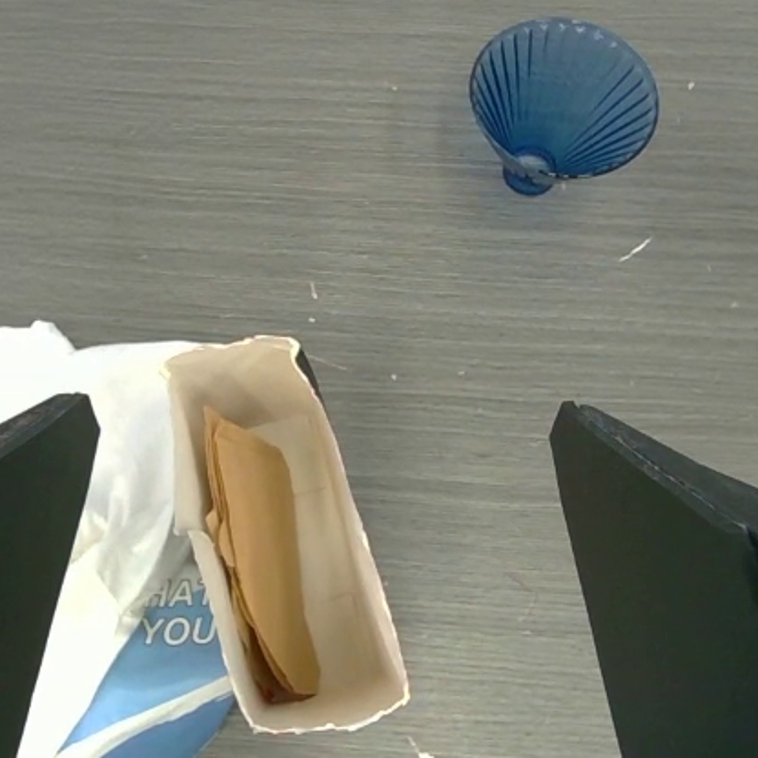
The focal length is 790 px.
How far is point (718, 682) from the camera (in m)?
0.09
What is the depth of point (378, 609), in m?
0.27
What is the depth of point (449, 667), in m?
0.38
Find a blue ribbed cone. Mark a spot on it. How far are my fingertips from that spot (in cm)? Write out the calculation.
Where the fingertips would meet: pixel (318, 420), depth ≈ 14.9 cm
Blue ribbed cone: pixel (565, 92), depth ≈ 43.0 cm
Ahead = object depth − fingertip depth = 43.0 − 14.9 = 28.1 cm
Right of the fingertips ≈ 13.1 cm
Down from the fingertips ≈ -14.6 cm
Total distance = √(ahead² + right² + down²) = √(28.1² + 13.1² + (-14.6)²) = 34.3 cm
